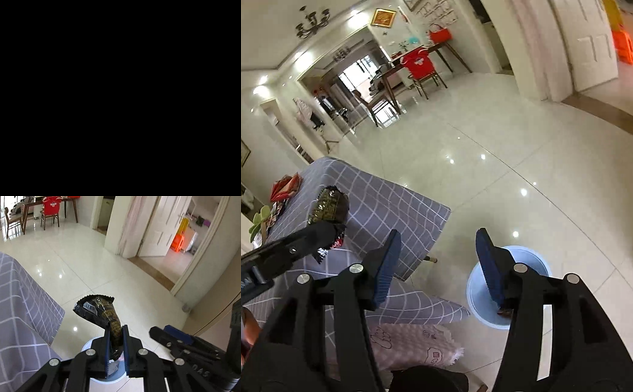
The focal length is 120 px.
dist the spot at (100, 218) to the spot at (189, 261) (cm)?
255 cm
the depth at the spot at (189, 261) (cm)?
278 cm
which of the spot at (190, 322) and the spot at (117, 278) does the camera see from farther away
the spot at (117, 278)
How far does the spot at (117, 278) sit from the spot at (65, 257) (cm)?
78 cm
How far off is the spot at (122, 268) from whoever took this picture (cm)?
157 cm
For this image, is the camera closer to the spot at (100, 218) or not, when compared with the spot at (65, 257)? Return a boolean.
false
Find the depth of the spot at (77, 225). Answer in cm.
251 cm
